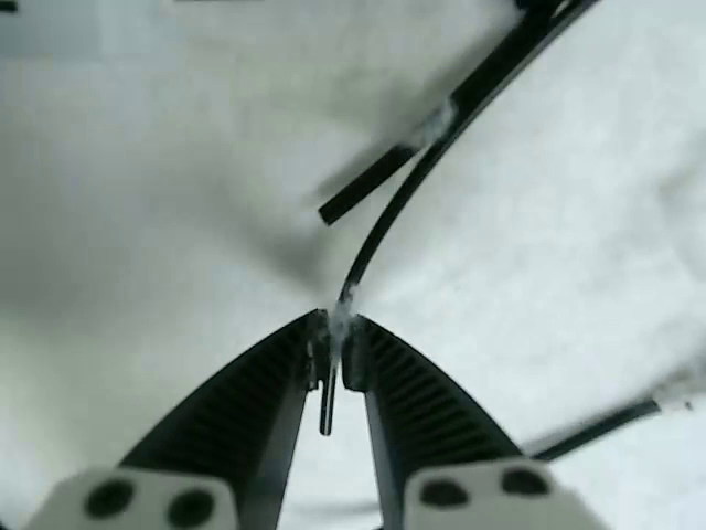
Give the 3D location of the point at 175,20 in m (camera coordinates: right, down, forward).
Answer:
(-0.037, -0.049, 0.099)

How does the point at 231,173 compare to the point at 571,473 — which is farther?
the point at 571,473

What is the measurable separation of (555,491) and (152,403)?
0.113 m

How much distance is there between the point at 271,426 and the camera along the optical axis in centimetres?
9.2

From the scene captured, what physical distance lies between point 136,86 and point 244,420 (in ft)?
0.237

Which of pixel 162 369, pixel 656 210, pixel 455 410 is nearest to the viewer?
pixel 455 410

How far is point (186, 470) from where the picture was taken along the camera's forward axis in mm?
80

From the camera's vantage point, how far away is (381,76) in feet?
0.341

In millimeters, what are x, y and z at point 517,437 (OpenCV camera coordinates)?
(46, 52, 150)

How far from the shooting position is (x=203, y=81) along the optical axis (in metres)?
0.105

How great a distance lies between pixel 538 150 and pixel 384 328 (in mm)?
56

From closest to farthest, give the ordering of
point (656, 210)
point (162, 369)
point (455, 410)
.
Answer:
1. point (455, 410)
2. point (656, 210)
3. point (162, 369)

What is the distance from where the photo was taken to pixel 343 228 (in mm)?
120

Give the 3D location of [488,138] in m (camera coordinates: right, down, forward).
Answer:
(0.027, -0.028, 0.110)

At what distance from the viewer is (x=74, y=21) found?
99 mm

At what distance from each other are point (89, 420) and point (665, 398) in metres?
0.167

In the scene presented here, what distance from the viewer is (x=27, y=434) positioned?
149 mm

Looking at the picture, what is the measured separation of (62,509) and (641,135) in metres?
0.127

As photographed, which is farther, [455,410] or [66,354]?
[66,354]

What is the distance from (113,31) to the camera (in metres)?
0.100

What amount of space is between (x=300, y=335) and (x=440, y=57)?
0.228 ft

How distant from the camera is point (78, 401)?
14.3cm

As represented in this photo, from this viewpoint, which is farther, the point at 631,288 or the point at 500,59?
the point at 631,288
